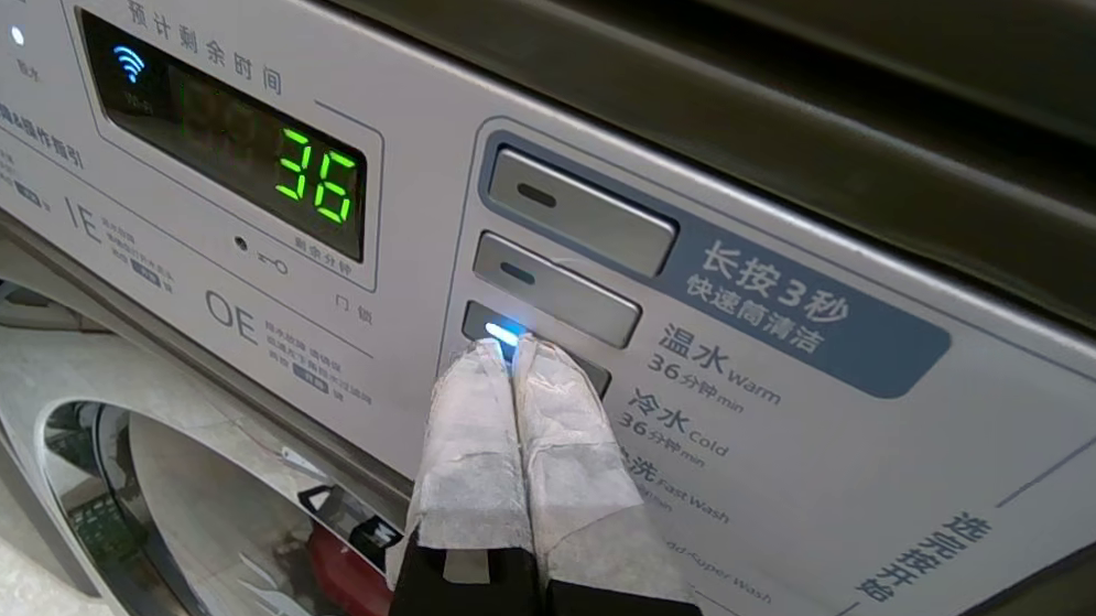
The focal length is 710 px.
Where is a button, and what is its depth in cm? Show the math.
Position in the image: (539, 191)
Edge pixels: (492, 173), (667, 252)
Span in pixels = √((667 - 492)² + (252 - 173)²) = 192 px
Actual span ≈ 2.9 cm
Depth = focal length · actual span / span in pixels = 710 · 2.9 / 192 = 10.7 cm
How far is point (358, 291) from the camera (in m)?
0.140
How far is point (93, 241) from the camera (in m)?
0.187
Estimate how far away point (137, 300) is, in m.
0.191
